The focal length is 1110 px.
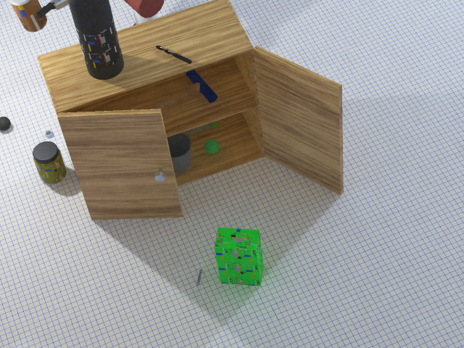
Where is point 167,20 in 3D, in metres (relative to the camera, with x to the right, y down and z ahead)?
(-0.156, -0.373, 2.703)

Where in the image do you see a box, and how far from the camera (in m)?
(239, 256), 2.620 m

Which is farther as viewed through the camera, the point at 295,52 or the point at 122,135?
the point at 295,52

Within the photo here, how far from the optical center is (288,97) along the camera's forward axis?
2679mm

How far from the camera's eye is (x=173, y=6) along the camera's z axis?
3329mm

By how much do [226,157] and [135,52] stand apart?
452mm

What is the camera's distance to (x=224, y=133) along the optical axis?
9.879ft

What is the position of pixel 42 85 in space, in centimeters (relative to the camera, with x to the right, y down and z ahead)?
(-54.3, -25.2, 318.2)

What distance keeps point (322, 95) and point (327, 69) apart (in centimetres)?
55.4

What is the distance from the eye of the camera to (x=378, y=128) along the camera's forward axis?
2980 mm

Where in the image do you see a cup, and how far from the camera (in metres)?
(180,151), 2.965 metres

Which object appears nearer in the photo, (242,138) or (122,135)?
(122,135)

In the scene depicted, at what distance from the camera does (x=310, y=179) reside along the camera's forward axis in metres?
2.891

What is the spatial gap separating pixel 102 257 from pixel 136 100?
0.407 m

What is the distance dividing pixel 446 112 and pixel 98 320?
1.080m

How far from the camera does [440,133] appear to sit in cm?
295.1

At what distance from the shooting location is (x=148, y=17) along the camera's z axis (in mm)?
3145

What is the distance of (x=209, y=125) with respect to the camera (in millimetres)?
3019
